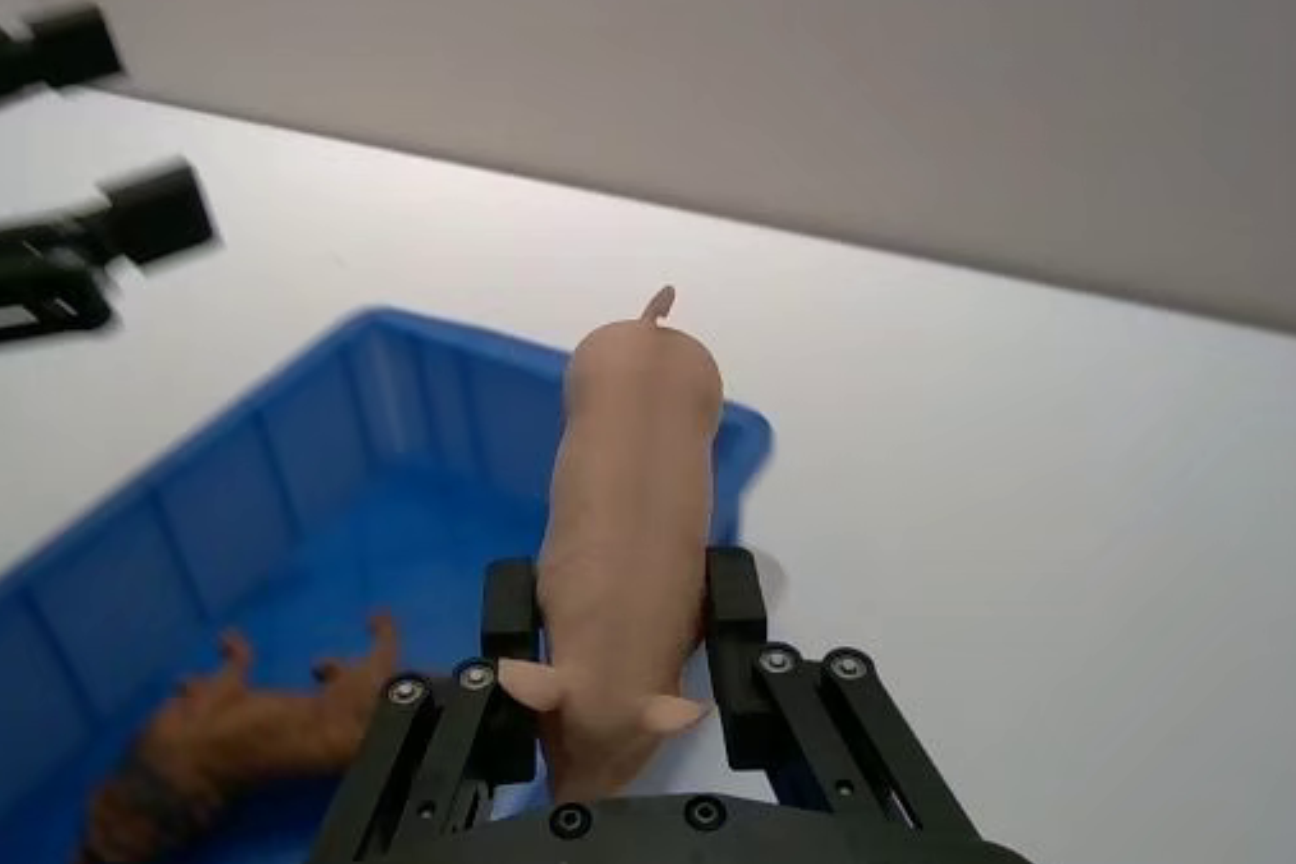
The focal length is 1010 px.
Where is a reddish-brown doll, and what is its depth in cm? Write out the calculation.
Location: (241, 745)
Edges: (101, 788), (398, 650)
Size in pixels = sqrt((398 - 101)**2 + (788 - 650)**2) = 327 px
Actual size ~ 9.3 cm
Distance from the camera = focal length * actual size / size in pixels = 1010 * 9.3 / 327 = 28.7 cm
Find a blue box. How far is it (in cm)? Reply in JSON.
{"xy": [108, 558], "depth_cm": 31.2}
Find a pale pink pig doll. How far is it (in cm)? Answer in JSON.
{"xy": [627, 509], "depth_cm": 15.8}
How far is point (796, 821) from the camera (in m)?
0.103
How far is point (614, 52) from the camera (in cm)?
58.1
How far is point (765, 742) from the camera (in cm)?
14.1
